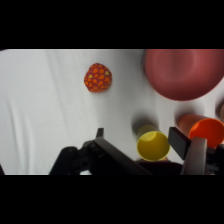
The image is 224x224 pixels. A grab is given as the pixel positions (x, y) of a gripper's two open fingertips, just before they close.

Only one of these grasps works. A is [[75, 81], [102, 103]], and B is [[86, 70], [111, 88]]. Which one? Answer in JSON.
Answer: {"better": "B", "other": "slips"}

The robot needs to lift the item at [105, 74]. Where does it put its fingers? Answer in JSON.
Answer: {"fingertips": [[96, 96], [102, 60]]}

